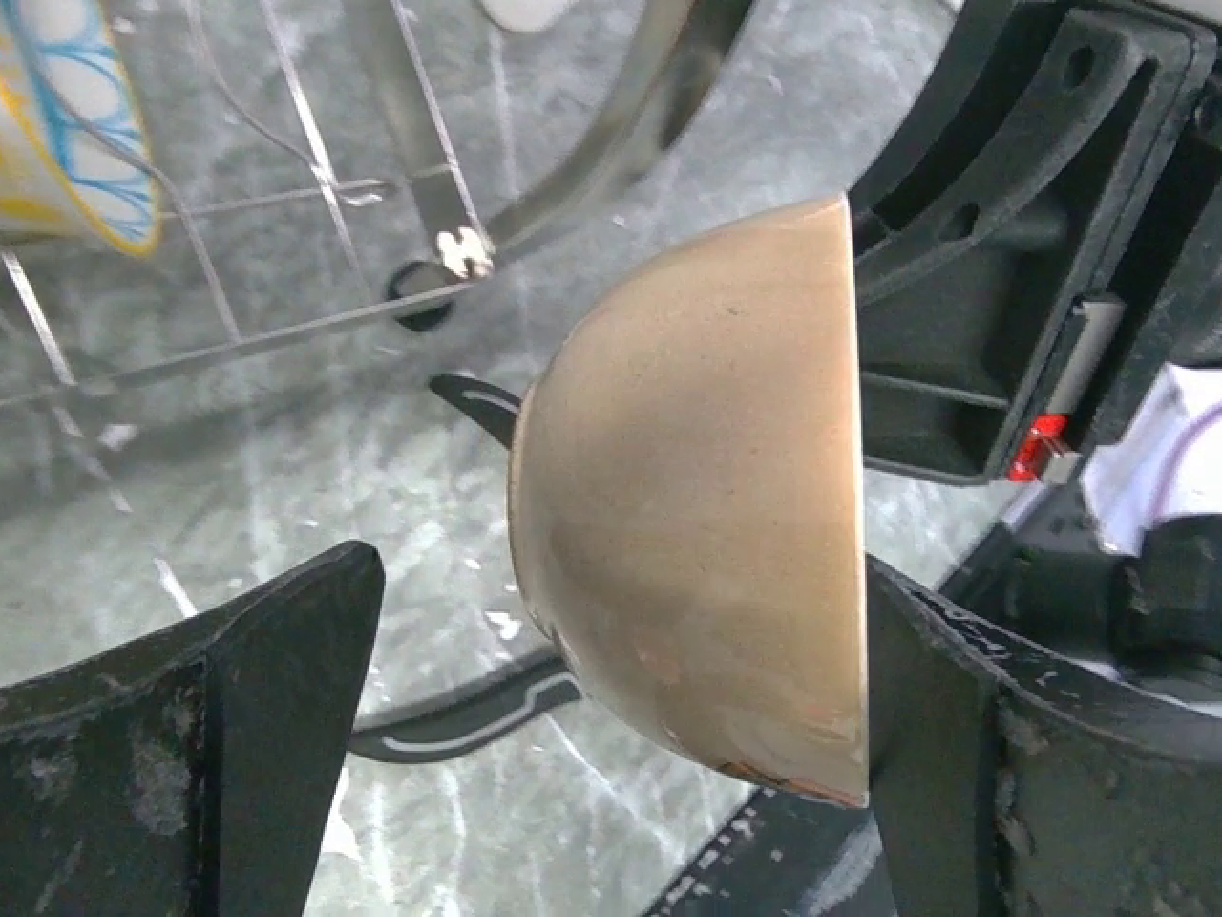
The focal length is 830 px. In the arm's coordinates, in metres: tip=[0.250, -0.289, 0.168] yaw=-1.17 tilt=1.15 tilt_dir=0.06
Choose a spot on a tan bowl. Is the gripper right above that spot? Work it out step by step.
Tan bowl: at (688, 457)
Spot straight below the gripper: (603, 560)
Gap right in the image ≈ -0.012 m (measured parallel to the ground, though from here the point appears right of the landing spot)
Gap up in the image ≈ 0.014 m
Image right, in the arm's axes = (cos(yaw), sin(yaw)) = (cos(-1.17), sin(-1.17)) = (0.390, -0.921)
Image up, in the arm's axes = (-sin(yaw), cos(yaw)) = (0.921, 0.390)
Move = gap right × image right + gap up × image up = -0.012 × (0.390, -0.921) + 0.014 × (0.921, 0.390) = (0.008, 0.017) m
Target = tip + move = (0.250, -0.289) + (0.008, 0.017) = (0.258, -0.272) m
Distance to move = √(0.008² + 0.017²) = 0.019 m
Lined up (within 0.02 m)? 0.019 < 0.02, so yes
